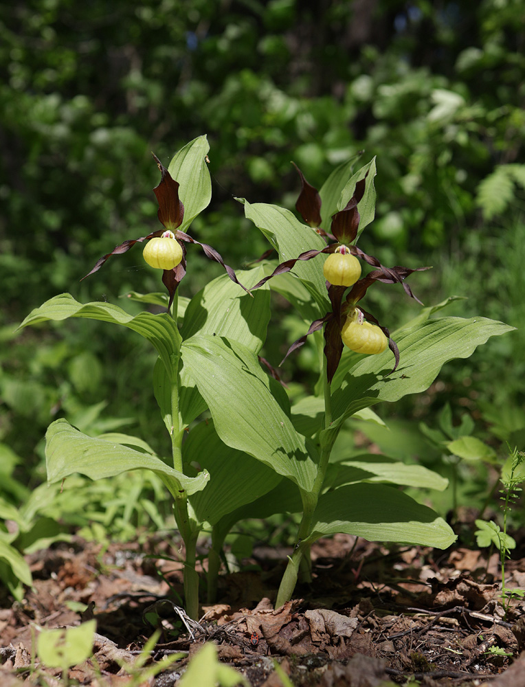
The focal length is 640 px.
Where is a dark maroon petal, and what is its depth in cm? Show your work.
Pixel: (292, 262)
Opposite edges: (250, 289), (336, 245)
Apparent size = √((336 - 250)² + (289 - 245)²) = 97 px
True size ≈ 5.6 cm
Distance = focal length × true size / apparent size = 640 × 5.6 / 97 = 36.9 cm
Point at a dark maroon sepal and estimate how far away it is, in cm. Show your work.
Pixel: (168, 199)
Opposite edges: (152, 152), (174, 229)
Apparent size = √((174 - 152)² + (229 - 152)²) = 80 px
True size ≈ 5.0 cm
Distance = focal length × true size / apparent size = 640 × 5.0 / 80 = 40.0 cm
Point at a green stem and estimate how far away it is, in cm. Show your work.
Pixel: (183, 497)
Opposite edges: (174, 297), (194, 618)
Apparent size = √((194 - 174)² + (618 - 297)²) = 322 px
True size ≈ 22.0 cm
Distance = focal length × true size / apparent size = 640 × 22.0 / 322 = 43.7 cm
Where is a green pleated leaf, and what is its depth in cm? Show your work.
Pixel: (411, 364)
Opposite edges: (322, 433), (494, 320)
Apparent size = √((494 - 322)² + (433 - 320)²) = 206 px
True size ≈ 13.0 cm
Distance = focal length × true size / apparent size = 640 × 13.0 / 206 = 40.4 cm
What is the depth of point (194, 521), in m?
0.436
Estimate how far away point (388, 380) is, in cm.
40.6
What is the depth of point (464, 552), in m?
0.537
